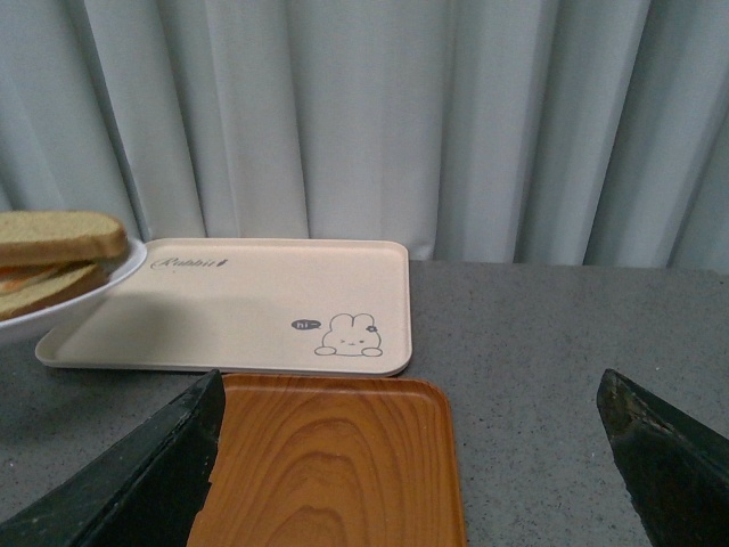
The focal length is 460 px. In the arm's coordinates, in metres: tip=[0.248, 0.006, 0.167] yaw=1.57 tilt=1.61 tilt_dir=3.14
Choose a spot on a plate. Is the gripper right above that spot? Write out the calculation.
Plate: at (29, 325)
Going straight down, the gripper lands: below the image
Error right in the image: about -0.243 m
Error up in the image: about 0.180 m
Image right, in the arm's axes = (cos(yaw), sin(yaw)) = (cos(1.57), sin(1.57)) = (0.001, 1.000)
Image up, in the arm's axes = (-sin(yaw), cos(yaw)) = (-1.000, 0.001)
Move = error right * image right + error up * image up = -0.243 * (0.001, 1.000) + 0.180 * (-1.000, 0.001) = (-0.180, -0.243) m
Goal = tip + move = (0.248, 0.006) + (-0.180, -0.243) = (0.068, -0.237) m
Distance to move = sqrt((-0.180)^2 + (-0.243)^2) = 0.302 m
Lined up (within 0.02 m)? 0.302 >= 0.02, so no
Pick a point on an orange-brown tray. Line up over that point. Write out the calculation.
Orange-brown tray: at (343, 462)
Going straight down, the gripper lands: below the image
Error right in the image: about -0.032 m
Error up in the image: about 0.167 m
Image right, in the arm's axes = (cos(yaw), sin(yaw)) = (cos(1.57), sin(1.57)) = (0.001, 1.000)
Image up, in the arm's axes = (-sin(yaw), cos(yaw)) = (-1.000, 0.001)
Move = error right * image right + error up * image up = -0.032 * (0.001, 1.000) + 0.167 * (-1.000, 0.001) = (-0.167, -0.032) m
Goal = tip + move = (0.248, 0.006) + (-0.167, -0.032) = (0.081, -0.026) m
Distance to move = sqrt((-0.167)^2 + (-0.032)^2) = 0.170 m
Lined up already (within 0.02 m)? 0.170 >= 0.02, so no
